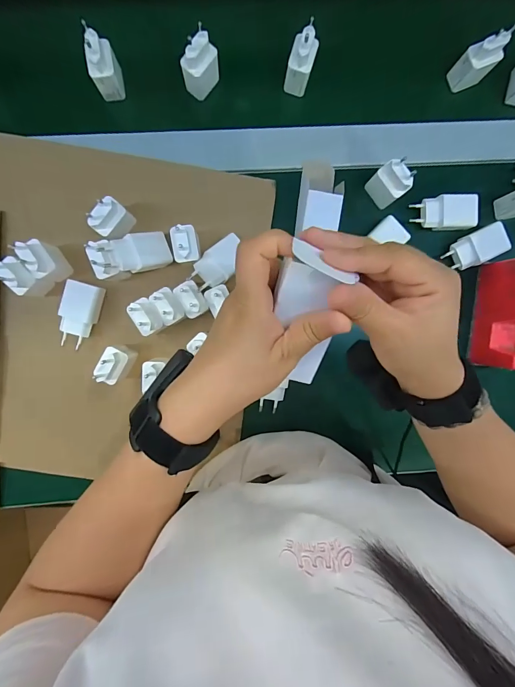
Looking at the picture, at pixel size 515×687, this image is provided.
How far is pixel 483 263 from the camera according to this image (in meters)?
0.456

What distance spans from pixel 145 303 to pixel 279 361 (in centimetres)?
23.0

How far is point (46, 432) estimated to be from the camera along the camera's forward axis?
1.440 ft

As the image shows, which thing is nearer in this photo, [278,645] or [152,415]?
[278,645]

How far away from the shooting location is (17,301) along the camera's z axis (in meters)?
0.418

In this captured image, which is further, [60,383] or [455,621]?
[60,383]

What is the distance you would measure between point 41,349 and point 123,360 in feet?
0.384

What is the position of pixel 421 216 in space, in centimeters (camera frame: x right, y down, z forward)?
(20.6, -16.0, 44.2)

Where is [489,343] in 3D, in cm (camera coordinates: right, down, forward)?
(28.9, 0.0, 43.5)

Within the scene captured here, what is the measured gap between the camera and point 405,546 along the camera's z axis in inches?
7.21

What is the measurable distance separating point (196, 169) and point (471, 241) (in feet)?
1.174

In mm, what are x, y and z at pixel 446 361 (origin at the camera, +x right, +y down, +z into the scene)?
(118, 12, 218)

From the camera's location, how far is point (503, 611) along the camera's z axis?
151 mm

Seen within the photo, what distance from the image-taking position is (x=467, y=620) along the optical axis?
14.7 centimetres

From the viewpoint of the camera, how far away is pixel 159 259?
1.354 feet

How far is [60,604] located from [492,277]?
1.754ft

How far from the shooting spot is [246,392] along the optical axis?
22.3cm

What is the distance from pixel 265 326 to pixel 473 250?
0.360m

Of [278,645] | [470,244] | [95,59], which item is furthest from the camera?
[470,244]

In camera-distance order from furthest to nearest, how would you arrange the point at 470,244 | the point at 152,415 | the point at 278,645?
the point at 470,244 > the point at 152,415 > the point at 278,645

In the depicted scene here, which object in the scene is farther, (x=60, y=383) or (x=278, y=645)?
(x=60, y=383)

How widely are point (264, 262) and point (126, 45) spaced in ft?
2.347

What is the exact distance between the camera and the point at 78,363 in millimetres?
438
